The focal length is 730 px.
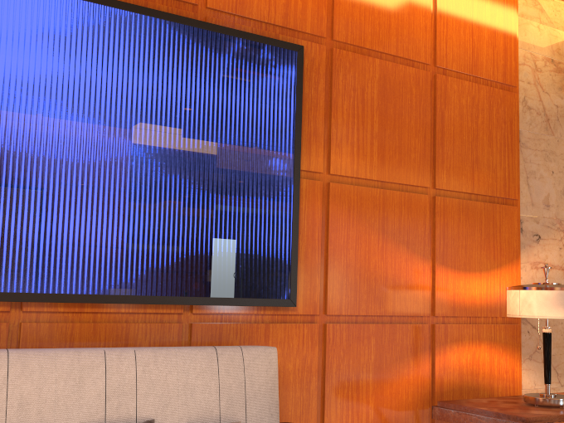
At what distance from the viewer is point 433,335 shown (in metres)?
4.49

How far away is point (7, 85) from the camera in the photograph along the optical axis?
10.9 ft

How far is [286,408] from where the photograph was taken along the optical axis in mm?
3924

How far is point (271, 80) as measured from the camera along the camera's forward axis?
400 cm

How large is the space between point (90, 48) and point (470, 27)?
2593 mm

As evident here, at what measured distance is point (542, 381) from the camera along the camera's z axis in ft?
16.3

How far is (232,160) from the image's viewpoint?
3841 mm

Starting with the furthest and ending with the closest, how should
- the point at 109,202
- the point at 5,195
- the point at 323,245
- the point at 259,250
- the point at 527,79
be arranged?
the point at 527,79 → the point at 323,245 → the point at 259,250 → the point at 109,202 → the point at 5,195

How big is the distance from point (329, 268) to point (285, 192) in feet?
1.69

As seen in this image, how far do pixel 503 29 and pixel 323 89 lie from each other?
5.38ft

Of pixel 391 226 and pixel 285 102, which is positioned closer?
pixel 285 102

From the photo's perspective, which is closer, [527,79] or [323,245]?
[323,245]

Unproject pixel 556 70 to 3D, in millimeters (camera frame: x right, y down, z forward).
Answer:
(2040, -1054, 5343)

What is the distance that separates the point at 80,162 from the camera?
346 centimetres

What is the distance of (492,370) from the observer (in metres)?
4.69

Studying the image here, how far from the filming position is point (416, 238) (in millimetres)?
4476

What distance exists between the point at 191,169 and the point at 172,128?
22cm

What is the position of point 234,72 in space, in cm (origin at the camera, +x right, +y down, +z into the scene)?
(-25, -73, 389)

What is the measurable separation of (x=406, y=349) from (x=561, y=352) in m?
1.45

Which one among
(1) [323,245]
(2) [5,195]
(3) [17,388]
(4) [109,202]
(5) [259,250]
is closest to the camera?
(3) [17,388]

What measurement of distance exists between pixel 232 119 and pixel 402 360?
1.74m

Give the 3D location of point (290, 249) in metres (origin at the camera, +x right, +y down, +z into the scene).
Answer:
(0.05, 0.20, 3.97)

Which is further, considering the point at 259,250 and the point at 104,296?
the point at 259,250
